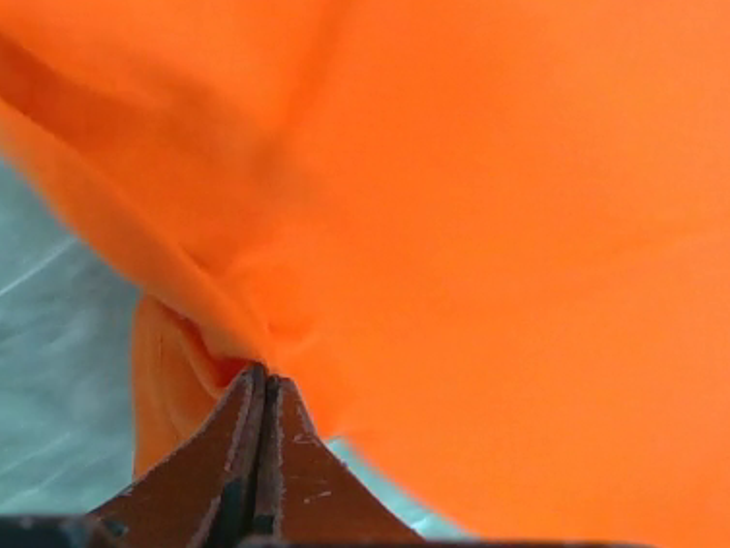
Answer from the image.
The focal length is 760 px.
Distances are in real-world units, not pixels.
Operator: Please give distance of point <303, 299> from point <434, 487>.
Robot: Roughly 4.9 inches
Operator: depth of point <188, 150>
Robot: Roughly 8.6 inches
Operator: Estimate the camera's range to point <434, 487>.
Robot: Roughly 13.2 inches
